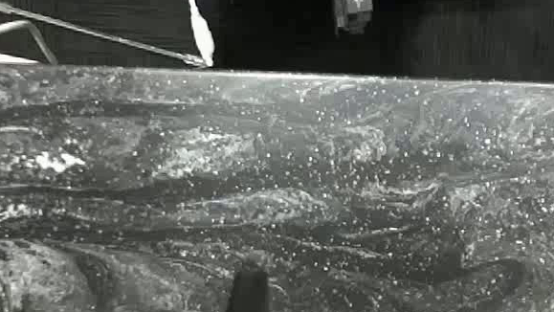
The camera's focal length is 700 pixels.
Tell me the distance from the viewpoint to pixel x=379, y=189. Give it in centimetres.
It's roughly 41.5 cm from the lens.
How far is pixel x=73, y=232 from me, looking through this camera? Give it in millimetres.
I'd say 434 mm.
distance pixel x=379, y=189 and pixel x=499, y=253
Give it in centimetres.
Around 8.3 cm, point to point.
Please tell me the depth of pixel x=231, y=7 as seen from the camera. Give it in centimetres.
That's 137.8 cm.
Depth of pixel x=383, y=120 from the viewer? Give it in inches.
Its depth is about 16.2 in.
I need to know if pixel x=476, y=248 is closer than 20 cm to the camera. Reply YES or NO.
NO.
